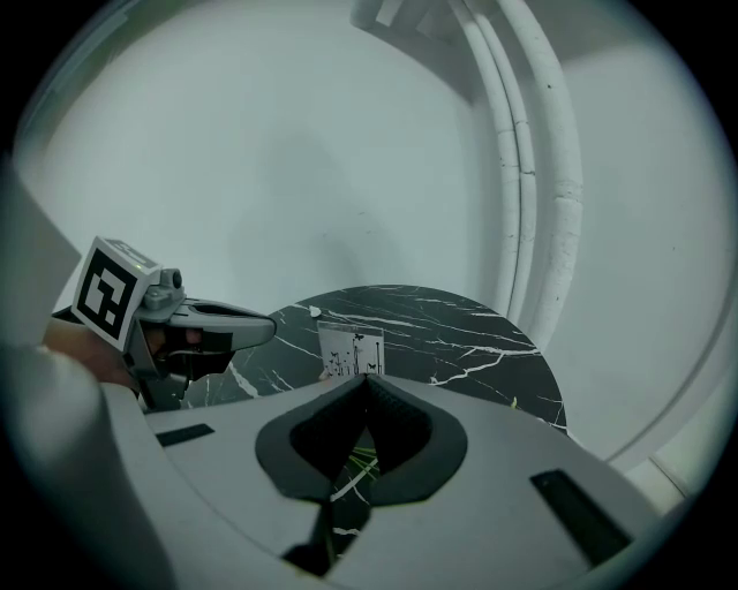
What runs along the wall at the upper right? Those are white pipes.
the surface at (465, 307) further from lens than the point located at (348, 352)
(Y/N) Y
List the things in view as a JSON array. ["gripper jaws", "hand-held gripper", "cube with black and white marker", "hand", "black marble-patterned table", "small panel with dark markings", "thin green strands", "white pipes", "white wall"]
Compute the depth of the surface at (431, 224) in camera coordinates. 685 mm
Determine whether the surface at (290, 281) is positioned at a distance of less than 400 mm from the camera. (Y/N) N
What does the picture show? A fisheye view from a gripper shows its dark jaws over a black marble-patterned table, with another hand-held gripper on the left and a white wall with pipes behind.
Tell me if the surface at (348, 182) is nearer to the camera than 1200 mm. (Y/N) Y
